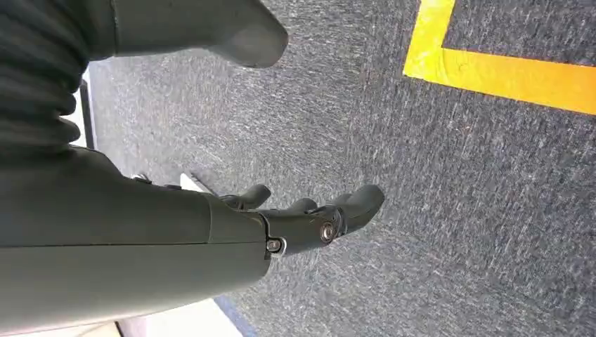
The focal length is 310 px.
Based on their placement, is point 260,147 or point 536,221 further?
point 260,147

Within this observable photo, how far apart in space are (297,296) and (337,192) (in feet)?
1.660

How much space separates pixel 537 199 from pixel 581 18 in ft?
1.011

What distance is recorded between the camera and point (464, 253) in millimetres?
681

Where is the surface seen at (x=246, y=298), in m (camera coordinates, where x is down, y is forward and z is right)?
(0.620, 1.466, -0.252)

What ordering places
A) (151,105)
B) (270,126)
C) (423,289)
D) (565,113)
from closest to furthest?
(565,113)
(423,289)
(270,126)
(151,105)

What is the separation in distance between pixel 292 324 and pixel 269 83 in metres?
0.951

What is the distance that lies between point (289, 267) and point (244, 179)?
400 millimetres

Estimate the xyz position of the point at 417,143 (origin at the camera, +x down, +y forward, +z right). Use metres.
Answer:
(-0.063, 0.708, 0.278)

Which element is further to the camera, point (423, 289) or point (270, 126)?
point (270, 126)

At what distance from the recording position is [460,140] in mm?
640

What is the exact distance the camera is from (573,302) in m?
0.558

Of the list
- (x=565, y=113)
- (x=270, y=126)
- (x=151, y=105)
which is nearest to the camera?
(x=565, y=113)

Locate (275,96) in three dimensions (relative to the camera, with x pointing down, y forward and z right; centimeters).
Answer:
(-25.2, 103.1, -7.7)

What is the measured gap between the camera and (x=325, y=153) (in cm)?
92.2

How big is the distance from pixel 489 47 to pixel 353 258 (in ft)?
2.106

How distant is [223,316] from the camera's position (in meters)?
1.691

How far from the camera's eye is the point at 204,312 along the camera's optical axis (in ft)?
5.953

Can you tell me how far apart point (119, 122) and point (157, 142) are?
2.416 ft

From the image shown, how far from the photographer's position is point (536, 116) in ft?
1.772

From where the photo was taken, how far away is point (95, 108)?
2748 millimetres

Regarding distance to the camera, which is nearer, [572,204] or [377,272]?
[572,204]

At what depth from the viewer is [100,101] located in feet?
8.439
